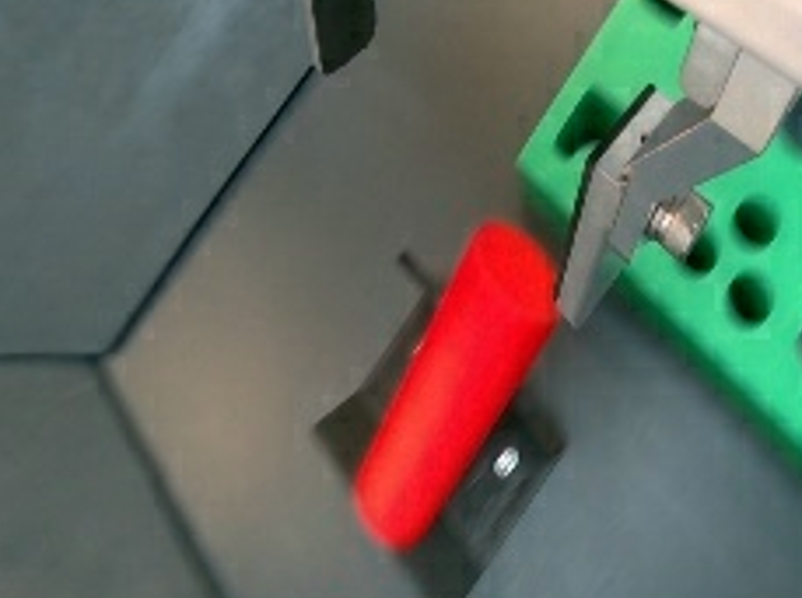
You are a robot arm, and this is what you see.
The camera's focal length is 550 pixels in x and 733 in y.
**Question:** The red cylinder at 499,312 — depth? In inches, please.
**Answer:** It's roughly 9.4 inches from the lens.

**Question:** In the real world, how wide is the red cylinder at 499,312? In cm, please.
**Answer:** Probably around 4.8 centimeters.

